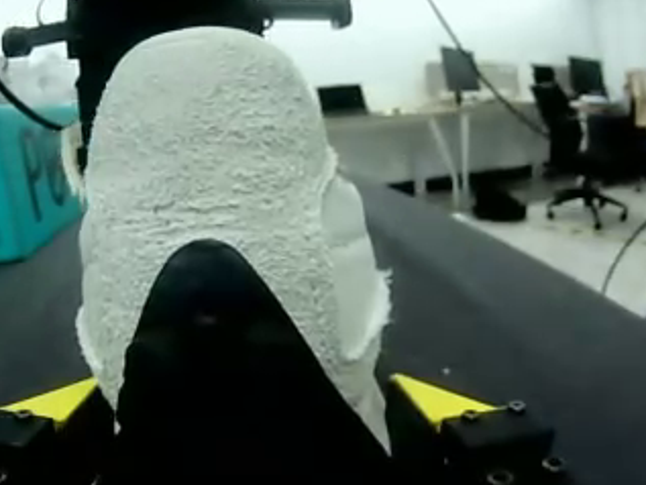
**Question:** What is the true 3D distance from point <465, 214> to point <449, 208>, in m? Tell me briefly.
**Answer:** They're about 0.25 metres apart.

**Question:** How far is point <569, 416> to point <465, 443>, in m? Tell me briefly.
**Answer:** It's about 0.09 metres.

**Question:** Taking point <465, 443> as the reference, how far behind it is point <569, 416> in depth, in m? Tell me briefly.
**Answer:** 0.06 metres behind.

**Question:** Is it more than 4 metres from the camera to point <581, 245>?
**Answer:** no

